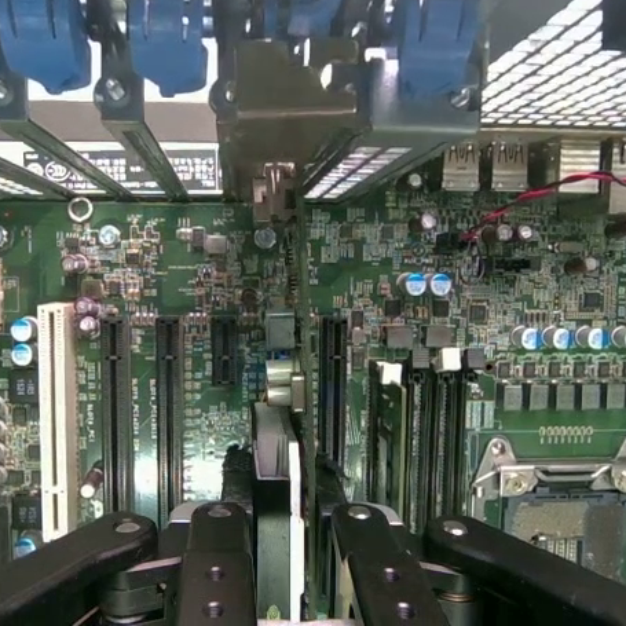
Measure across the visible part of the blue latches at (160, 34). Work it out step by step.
True size ≈ 1.1 cm
Endpoints: (128, 37), (201, 31)
Apparent size = √((201 - 128)² + (37 - 31)²) = 73 px
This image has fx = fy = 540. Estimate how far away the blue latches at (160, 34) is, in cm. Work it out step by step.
Distance = focal length × true size / apparent size = 540 × 1.1 / 73 = 8.1 cm
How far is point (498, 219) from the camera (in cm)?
20.5
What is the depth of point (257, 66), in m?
0.09
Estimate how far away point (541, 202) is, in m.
0.21
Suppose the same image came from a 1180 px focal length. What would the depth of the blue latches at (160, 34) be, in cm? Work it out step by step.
Distance = focal length × true size / apparent size = 1180 × 1.1 / 73 = 17.8 cm
